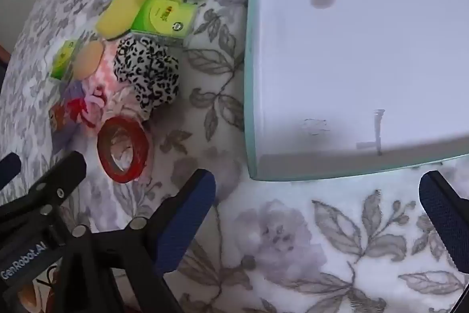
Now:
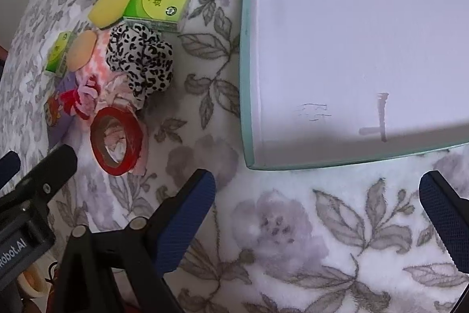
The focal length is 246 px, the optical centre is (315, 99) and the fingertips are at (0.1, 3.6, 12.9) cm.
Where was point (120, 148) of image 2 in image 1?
[126, 157]
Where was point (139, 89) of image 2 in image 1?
[146, 101]
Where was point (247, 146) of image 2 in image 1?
[250, 157]
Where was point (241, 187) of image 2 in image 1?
[243, 197]
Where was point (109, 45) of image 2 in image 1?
[117, 57]
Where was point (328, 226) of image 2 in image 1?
[326, 235]
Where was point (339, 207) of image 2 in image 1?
[337, 217]
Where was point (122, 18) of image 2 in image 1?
[129, 31]
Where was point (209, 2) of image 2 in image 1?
[214, 19]
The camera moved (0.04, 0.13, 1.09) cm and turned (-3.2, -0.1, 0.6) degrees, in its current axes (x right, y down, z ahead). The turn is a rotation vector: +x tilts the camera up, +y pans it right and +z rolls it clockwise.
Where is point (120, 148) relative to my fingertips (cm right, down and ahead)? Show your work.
Match in image 1: (126, 157)
Lens distortion: too large to triangulate
Depth by eye ~ 16.0 cm
Right of the camera ~ -16.8 cm
Down from the camera ~ 4.2 cm
Offset = (right, down, depth) - fingertips = (-16.8, 4.2, 16.0) - (0.1, 3.6, 12.9) = (-16.9, 0.6, 3.1) cm
Would closing now pinch that exact spot? no
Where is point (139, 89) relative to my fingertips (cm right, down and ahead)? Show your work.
Match in image 1: (146, 101)
Lens distortion: too large to triangulate
Depth by eye ~ 16.7 cm
Right of the camera ~ -14.6 cm
Down from the camera ~ -0.8 cm
Offset = (right, down, depth) - fingertips = (-14.6, -0.8, 16.7) - (0.1, 3.6, 12.9) = (-14.7, -4.4, 3.8) cm
Would closing now pinch that exact spot? no
